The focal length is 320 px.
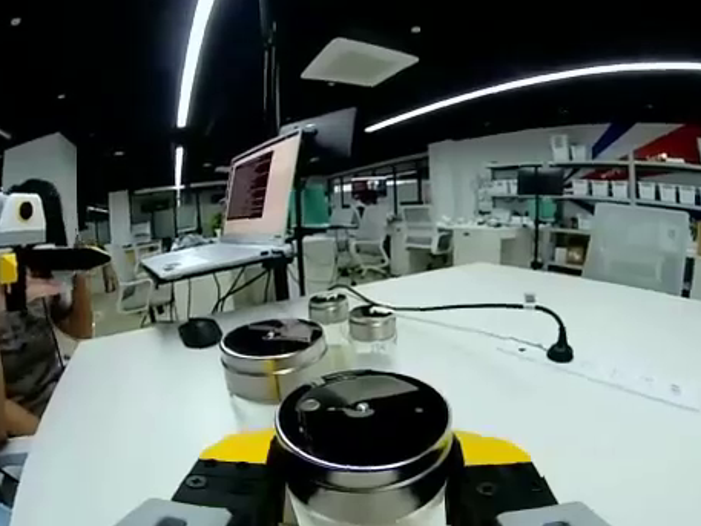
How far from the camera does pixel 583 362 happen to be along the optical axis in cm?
31.4

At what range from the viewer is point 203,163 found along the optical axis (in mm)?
5090

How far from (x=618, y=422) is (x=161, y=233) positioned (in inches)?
229.73

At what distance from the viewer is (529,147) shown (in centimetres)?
452.4

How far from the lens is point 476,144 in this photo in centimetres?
524.3

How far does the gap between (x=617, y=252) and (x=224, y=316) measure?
1374 mm

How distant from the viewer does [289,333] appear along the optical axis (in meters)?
0.158

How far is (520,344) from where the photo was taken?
0.396 metres

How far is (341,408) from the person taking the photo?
0.306 feet

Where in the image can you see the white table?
(678,460)

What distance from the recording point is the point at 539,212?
3179mm

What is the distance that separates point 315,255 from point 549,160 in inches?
170.38

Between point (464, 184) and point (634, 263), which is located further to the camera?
point (464, 184)

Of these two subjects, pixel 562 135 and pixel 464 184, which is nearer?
pixel 562 135

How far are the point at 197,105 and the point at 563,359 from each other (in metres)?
4.574

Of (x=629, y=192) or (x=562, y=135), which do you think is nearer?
(x=629, y=192)

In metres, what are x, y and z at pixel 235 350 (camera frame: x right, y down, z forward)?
(-0.054, 0.040, 0.141)

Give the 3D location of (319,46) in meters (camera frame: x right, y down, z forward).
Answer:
(-0.329, -2.149, 2.675)

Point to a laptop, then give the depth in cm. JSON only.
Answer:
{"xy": [246, 210], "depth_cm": 74.1}
